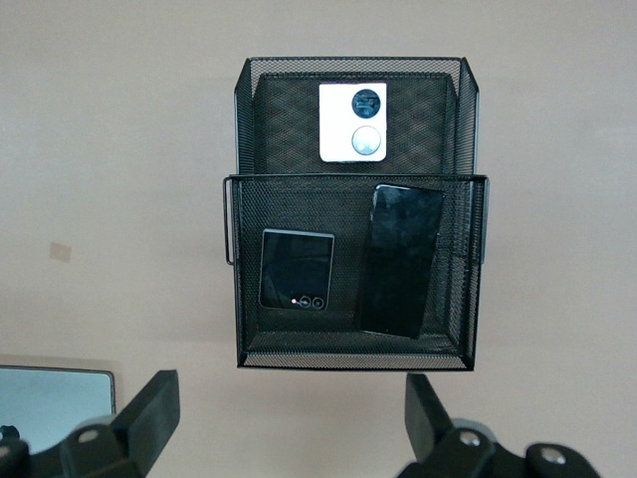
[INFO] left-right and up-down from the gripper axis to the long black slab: 4 in right, then 0 in up
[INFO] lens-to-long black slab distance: 16 in
